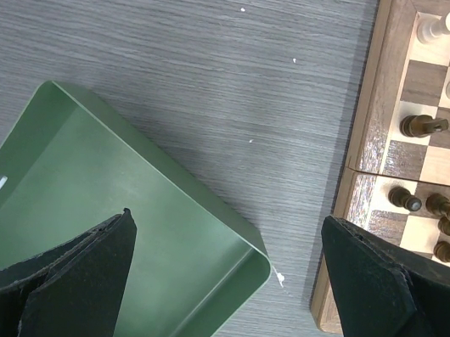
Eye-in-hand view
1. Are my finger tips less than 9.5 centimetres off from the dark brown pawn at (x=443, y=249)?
Nope
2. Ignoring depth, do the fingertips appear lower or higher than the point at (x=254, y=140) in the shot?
The fingertips are lower in the shot.
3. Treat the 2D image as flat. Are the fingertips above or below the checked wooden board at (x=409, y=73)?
The fingertips appear below the checked wooden board at (x=409, y=73) in the 2D image.
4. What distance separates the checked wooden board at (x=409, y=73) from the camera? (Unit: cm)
Estimated at 24.5 centimetres.
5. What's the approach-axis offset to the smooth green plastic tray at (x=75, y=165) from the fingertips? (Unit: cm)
10.6 centimetres in the pointing direction.
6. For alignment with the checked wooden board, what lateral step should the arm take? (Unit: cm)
About 13.2 centimetres right.
